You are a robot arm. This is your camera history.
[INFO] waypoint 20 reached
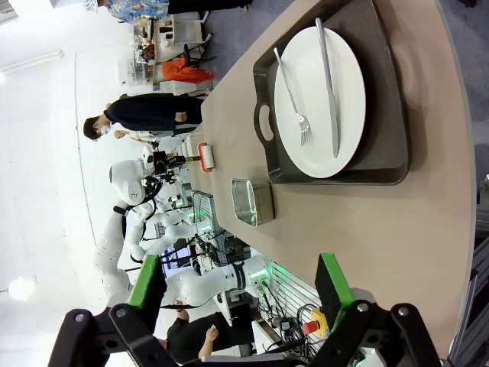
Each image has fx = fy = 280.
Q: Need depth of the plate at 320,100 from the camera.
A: around 1.4 feet
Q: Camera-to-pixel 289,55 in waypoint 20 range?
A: around 1.6 feet
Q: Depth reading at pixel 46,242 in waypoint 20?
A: around 12.8 feet
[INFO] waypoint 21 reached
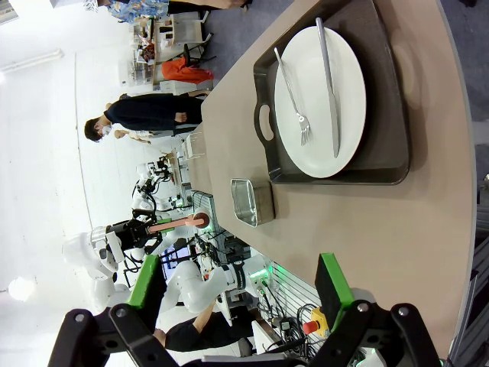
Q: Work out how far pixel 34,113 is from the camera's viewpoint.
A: around 12.8 feet
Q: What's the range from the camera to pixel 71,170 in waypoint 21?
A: around 13.8 feet
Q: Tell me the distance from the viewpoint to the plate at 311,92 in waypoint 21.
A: around 1.5 feet
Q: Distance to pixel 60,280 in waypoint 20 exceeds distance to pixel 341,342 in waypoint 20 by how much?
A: around 12.6 feet
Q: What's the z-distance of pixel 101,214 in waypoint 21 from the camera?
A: around 14.4 feet
